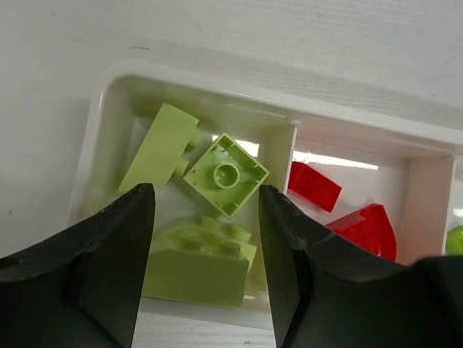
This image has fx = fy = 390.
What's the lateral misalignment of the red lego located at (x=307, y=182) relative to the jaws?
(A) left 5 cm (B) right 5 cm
(B)
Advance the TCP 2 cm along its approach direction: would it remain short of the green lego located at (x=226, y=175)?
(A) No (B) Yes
(B)
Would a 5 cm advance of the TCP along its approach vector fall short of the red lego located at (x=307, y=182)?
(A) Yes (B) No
(B)
